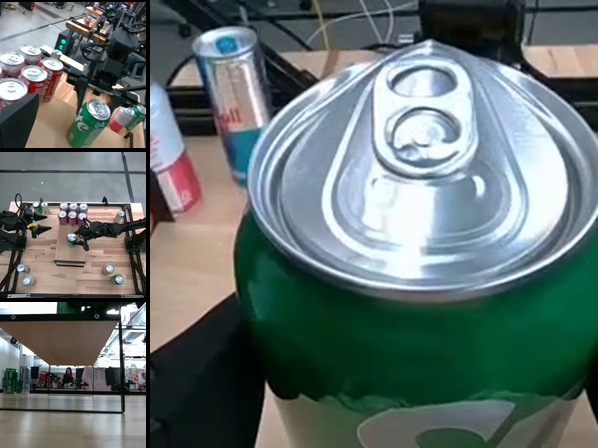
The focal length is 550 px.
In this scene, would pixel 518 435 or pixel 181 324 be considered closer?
pixel 518 435

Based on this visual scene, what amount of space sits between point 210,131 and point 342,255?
1.794 feet

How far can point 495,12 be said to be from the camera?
44.8 cm

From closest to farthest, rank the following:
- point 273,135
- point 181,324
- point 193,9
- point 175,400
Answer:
point 175,400 → point 273,135 → point 181,324 → point 193,9

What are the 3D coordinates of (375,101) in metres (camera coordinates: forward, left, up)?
(0.083, 0.000, 0.019)

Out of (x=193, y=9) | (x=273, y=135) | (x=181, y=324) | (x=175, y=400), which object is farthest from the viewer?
(x=193, y=9)

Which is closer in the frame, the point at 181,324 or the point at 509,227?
the point at 509,227

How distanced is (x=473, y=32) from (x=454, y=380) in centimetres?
44.6

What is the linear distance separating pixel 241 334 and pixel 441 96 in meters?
0.048

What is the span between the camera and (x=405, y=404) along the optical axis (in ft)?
0.236

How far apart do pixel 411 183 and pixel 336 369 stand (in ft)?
0.089

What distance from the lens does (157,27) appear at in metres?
2.797

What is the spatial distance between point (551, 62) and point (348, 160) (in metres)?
0.619

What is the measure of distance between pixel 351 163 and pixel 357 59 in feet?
2.051

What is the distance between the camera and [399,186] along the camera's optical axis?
0.246 ft

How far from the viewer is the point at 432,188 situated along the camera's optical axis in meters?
0.074

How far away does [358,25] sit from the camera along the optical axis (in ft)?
8.872

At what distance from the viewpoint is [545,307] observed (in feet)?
0.229

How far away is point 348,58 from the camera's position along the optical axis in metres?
0.678

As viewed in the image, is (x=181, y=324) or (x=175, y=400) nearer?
(x=175, y=400)

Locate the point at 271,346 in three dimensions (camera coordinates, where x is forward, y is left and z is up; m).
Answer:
(0.078, 0.015, -0.017)

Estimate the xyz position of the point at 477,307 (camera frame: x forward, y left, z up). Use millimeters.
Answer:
(67, -13, -10)

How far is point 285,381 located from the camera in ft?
0.268
